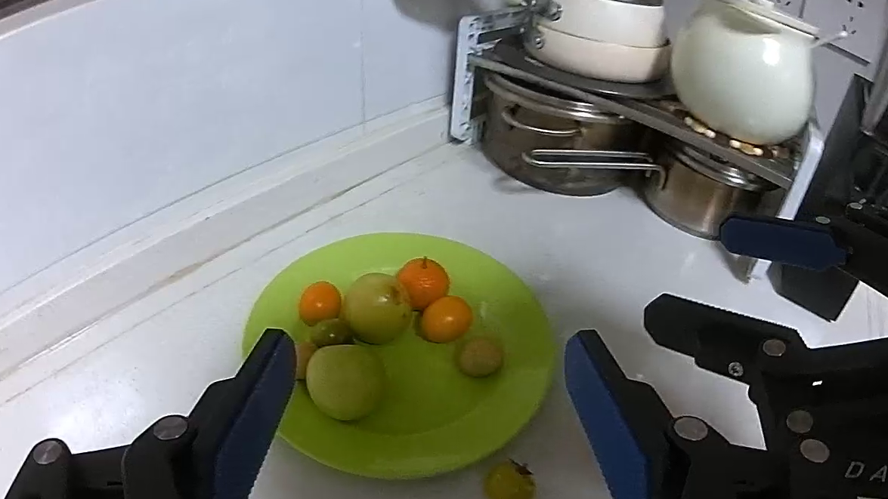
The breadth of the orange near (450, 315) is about 3.7 centimetres.
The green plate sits 27.6 centimetres from the camera.
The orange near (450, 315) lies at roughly 31.8 centimetres from the camera.
